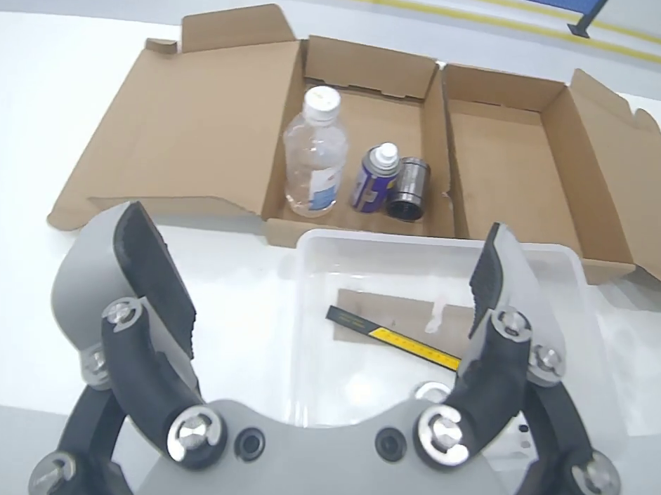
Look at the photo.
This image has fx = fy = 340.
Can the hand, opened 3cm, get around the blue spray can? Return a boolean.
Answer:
False
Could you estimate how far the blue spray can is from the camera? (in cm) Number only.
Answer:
38.0
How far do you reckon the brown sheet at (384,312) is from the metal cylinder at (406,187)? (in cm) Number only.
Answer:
15.3
